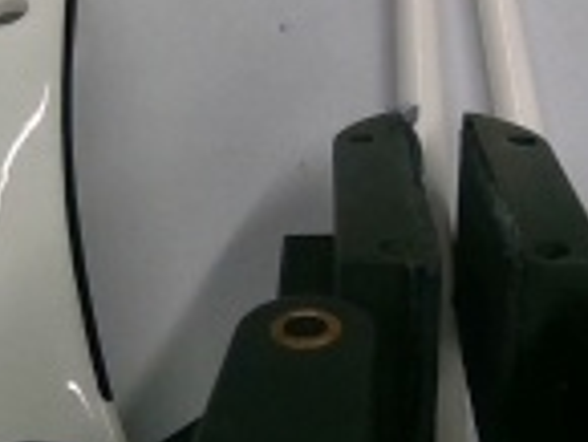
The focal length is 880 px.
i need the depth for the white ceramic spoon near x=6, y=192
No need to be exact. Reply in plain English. It's roughly 102 mm from the lens.
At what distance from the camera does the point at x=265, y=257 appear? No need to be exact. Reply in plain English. The point at x=265, y=257 sits about 113 mm away.
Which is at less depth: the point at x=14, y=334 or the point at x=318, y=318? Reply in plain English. The point at x=318, y=318.
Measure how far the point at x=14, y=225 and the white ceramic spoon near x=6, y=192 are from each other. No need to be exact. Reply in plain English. ~4 mm
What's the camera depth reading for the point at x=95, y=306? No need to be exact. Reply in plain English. The depth is 110 mm.
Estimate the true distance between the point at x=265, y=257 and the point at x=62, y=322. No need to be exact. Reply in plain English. About 27 mm, straight-line.
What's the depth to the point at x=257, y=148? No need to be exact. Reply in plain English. Around 118 mm.
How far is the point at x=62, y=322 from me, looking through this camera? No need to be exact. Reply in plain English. Around 97 mm.
